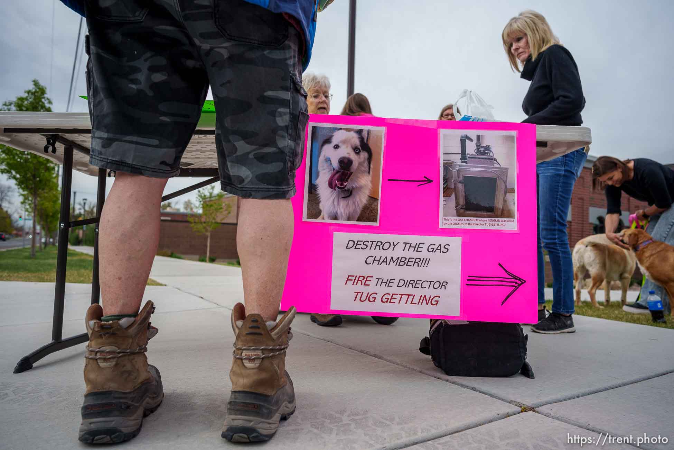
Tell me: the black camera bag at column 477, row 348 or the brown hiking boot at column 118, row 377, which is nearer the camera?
brown hiking boot
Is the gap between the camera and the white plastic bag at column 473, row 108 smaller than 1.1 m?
nope
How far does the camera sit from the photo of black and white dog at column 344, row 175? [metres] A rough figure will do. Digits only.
1.4
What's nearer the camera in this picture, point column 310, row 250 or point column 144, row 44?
point column 144, row 44
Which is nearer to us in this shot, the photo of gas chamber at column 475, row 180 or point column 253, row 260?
point column 253, row 260
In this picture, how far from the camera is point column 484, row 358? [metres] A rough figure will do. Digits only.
1.3
